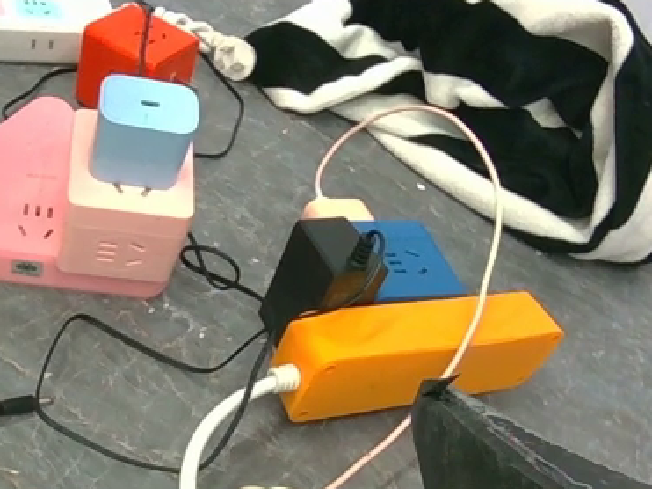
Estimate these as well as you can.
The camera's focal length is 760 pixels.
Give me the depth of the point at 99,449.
31.7 cm
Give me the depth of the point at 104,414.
35.0 cm
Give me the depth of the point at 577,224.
56.9 cm
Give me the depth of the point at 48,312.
38.3 cm
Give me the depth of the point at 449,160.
59.7 cm
